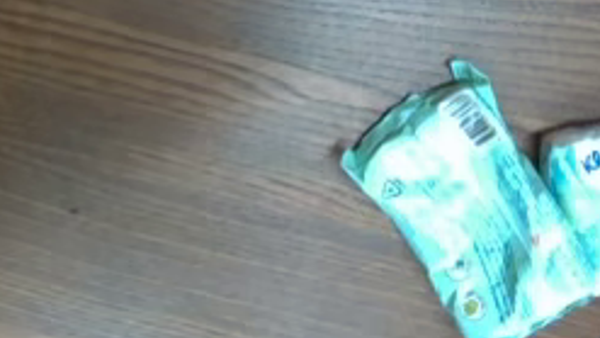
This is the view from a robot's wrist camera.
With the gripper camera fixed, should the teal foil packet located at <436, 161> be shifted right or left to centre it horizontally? left
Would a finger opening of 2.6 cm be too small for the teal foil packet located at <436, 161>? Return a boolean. true
